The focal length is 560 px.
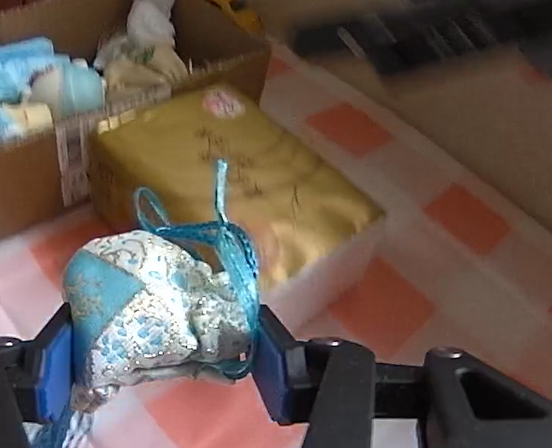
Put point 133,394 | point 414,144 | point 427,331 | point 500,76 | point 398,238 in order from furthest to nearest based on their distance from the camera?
point 414,144
point 500,76
point 398,238
point 427,331
point 133,394

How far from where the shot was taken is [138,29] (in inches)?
14.77

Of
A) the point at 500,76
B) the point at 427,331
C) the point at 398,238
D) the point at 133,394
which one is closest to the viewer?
the point at 133,394

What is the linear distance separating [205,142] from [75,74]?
0.375ft

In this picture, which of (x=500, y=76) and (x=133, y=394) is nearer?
(x=133, y=394)

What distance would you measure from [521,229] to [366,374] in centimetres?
33.1

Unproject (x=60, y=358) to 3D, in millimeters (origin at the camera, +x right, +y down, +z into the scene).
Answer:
(-47, 31, 114)

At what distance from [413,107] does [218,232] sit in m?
0.337

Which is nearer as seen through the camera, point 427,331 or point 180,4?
point 427,331

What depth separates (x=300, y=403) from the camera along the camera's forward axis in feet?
0.346

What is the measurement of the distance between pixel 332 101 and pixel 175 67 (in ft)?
0.466

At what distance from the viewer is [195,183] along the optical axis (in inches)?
10.16

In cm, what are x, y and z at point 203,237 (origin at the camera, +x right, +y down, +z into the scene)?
(-2.0, 0.4, 14.9)

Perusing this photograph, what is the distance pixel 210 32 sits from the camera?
38.8cm

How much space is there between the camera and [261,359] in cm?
12.6

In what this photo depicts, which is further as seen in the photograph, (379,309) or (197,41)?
(197,41)

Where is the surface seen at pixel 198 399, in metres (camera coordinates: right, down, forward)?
(-0.034, 0.082, 0.249)

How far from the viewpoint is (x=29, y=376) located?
0.309 ft

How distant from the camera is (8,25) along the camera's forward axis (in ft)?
1.086

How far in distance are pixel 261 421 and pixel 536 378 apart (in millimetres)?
166

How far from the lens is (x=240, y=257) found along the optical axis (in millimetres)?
145

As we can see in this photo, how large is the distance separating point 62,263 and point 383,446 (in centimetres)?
19.3

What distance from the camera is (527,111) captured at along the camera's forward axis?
1.231 ft
